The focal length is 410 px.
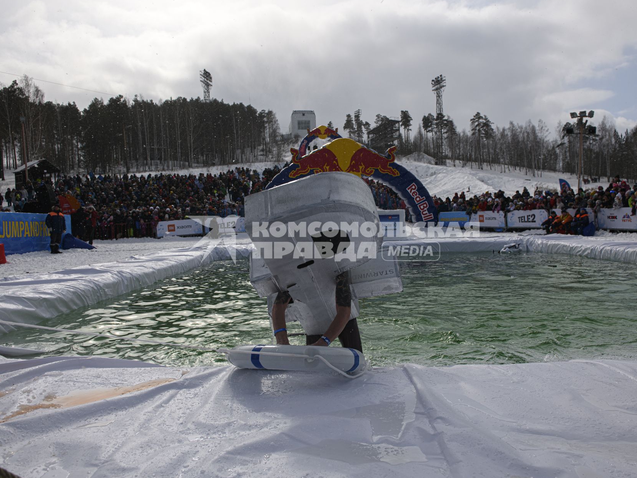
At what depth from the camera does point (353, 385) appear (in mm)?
2331

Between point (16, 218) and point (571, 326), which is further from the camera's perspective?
point (16, 218)

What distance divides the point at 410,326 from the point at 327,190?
9.29 feet

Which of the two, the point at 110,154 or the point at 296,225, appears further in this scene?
the point at 110,154

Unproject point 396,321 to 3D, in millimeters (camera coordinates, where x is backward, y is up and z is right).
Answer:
(-5150, -1039, 988)

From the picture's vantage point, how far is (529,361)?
3511 millimetres

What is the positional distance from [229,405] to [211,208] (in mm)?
18972

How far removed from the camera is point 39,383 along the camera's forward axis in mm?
2436

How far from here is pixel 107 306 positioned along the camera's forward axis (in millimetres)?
6041

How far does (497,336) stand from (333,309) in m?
2.42

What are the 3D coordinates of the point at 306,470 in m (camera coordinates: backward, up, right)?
(-1.52, -0.86, -0.05)

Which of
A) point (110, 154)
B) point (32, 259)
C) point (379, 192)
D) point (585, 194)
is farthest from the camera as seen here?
point (110, 154)

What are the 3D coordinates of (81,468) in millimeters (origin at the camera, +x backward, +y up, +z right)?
(-1580, -870, -898)

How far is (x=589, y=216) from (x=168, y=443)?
16.4 m

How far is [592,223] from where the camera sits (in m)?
14.1

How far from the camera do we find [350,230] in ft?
8.58

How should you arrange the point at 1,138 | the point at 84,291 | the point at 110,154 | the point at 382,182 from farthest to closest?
the point at 110,154 > the point at 1,138 > the point at 382,182 > the point at 84,291

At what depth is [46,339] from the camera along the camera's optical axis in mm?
4433

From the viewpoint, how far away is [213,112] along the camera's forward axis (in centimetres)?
5790

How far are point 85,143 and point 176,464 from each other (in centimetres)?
5661

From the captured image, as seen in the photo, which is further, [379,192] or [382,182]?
[379,192]

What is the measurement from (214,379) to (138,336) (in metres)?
2.55

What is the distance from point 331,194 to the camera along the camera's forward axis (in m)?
2.59
